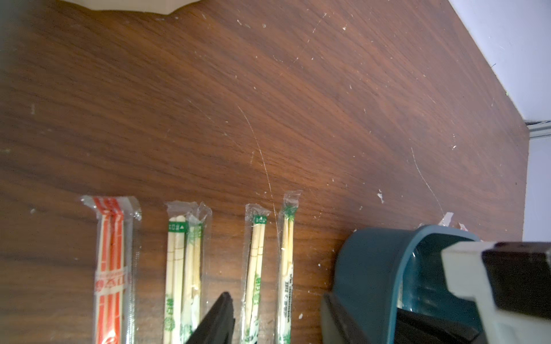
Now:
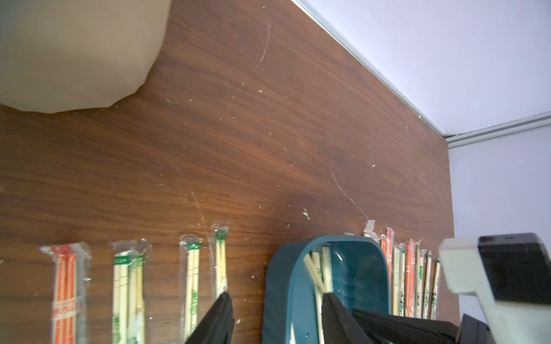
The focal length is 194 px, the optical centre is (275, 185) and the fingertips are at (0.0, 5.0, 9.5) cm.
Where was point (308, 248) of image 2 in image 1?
[417, 239]
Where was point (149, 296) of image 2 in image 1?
[206, 276]
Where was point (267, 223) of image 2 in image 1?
[338, 201]
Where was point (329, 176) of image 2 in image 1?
[408, 152]
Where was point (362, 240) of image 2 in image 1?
[462, 236]
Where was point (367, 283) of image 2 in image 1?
[440, 287]
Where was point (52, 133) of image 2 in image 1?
[95, 41]
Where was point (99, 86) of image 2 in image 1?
out of view
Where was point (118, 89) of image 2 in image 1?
out of view
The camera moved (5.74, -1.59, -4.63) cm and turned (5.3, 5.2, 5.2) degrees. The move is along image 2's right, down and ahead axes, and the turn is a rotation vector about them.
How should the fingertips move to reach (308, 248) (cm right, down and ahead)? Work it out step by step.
Same point in image 1: (417, 239)
Lens distortion: small
Without the rotation = (417, 239) rotated by (-5.3, -5.2, -5.2) degrees = (400, 243)
Disparity in x = 400 - 308 = 92 px
Pixels from centre = 400 - 275 = 125 px
Depth = (focal length * move right - pixels from centre * move ahead) / disparity = (194 * 5.74 - 125 * (-4.63)) / 92 = (1113.56 - (-578.75)) / 92 = 1692.31 / 92 = 18.4 cm
Right of the camera ~ 3.1 cm
Down from the camera ~ 5.6 cm
From the fingertips = (right, down, depth) - fingertips = (3.1, 5.6, 18.4) - (0.0, 5.0, 9.5) = (3.1, 0.6, 8.9) cm
Is that point where the fingertips would close? no
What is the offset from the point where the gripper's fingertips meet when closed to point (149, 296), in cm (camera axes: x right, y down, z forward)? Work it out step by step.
Same point in image 1: (206, 276)
Lens distortion: small
Without the rotation = (206, 276) rotated by (-5.3, -5.2, -5.2) degrees = (191, 310)
Disparity in x = 191 - 149 = 42 px
Pixels from centre = 191 - 275 = -84 px
Depth = (focal length * move right - pixels from centre * move ahead) / disparity = (194 * 5.74 - (-84) * (-4.63)) / 42 = (1113.56 - 388.92) / 42 = 724.64 / 42 = 17.3 cm
Right of the camera ~ -11.4 cm
Down from the camera ~ 9.3 cm
From the fingertips = (right, down, depth) - fingertips = (-11.4, 9.3, 17.3) - (0.0, 5.0, 9.5) = (-11.4, 4.3, 7.8) cm
Is that point where the fingertips would close? no
